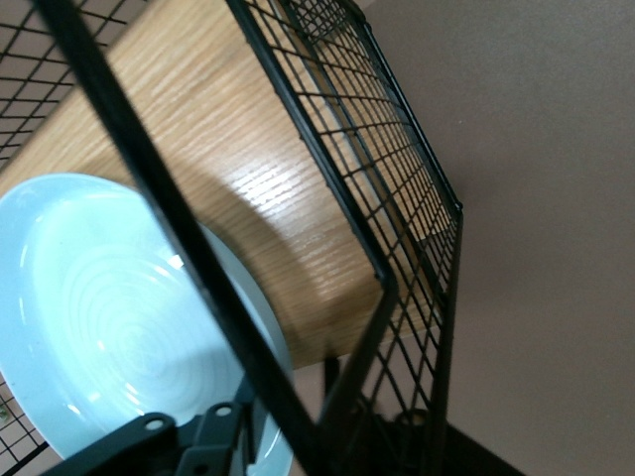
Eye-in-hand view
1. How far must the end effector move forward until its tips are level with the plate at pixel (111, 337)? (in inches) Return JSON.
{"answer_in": 1.5}
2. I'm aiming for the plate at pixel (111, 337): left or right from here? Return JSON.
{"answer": "left"}
